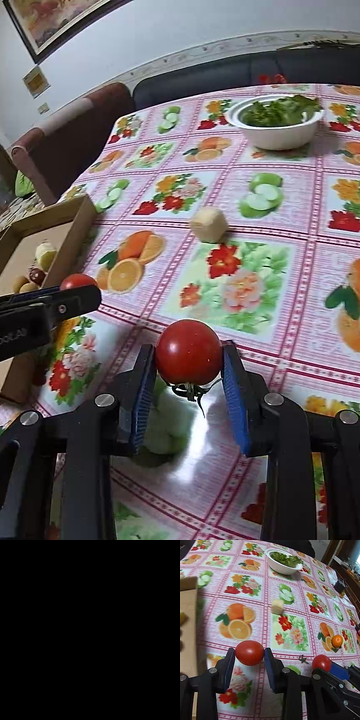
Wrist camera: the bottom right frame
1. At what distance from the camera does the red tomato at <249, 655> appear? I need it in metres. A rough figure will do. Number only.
0.11
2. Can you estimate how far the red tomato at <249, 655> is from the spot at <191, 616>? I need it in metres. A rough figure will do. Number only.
0.16
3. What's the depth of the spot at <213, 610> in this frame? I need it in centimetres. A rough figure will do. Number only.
20
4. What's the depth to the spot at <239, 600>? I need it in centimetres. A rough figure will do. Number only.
23
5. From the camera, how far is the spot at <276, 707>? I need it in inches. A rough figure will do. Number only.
6
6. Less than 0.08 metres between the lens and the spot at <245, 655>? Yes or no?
No
